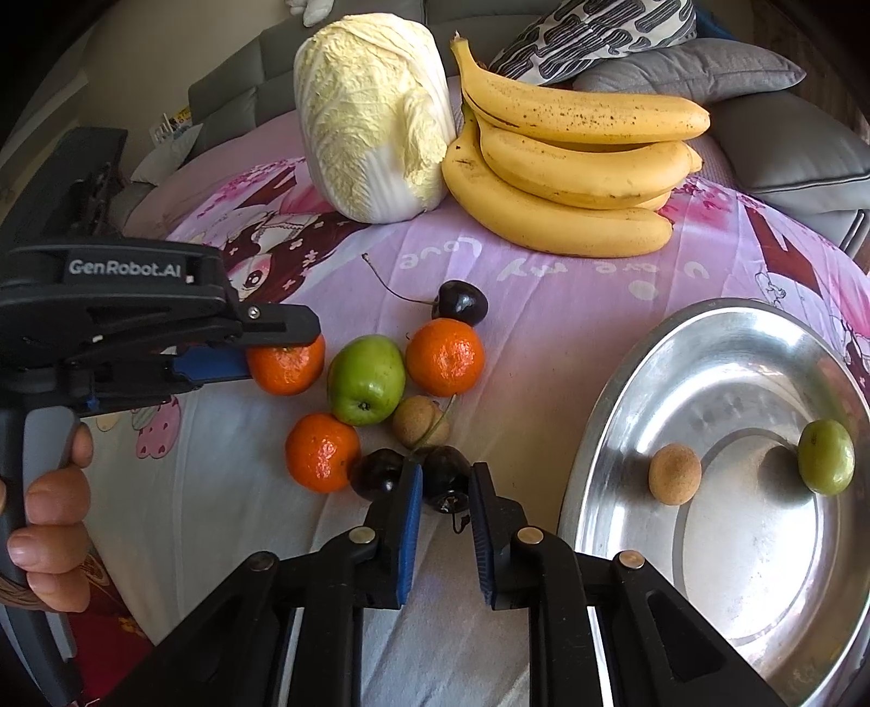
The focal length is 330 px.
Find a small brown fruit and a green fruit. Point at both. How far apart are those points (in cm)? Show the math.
Small brown fruit: at (675, 467), depth ≈ 10.8 cm
Green fruit: at (367, 374), depth ≈ 14.3 cm
Difference across the image ≈ 13.2 cm
Depth difference = 14.3 - 10.8 = 3.5 cm
Distance = sqrt(difference across the image^2 + depth difference^2) = sqrt(13.2^2 + 3.5^2) = 13.7 cm
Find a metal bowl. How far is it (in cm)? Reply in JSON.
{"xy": [708, 361], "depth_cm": 13.3}
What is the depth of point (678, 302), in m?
0.161
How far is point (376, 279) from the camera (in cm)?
21.4
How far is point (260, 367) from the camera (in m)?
0.140
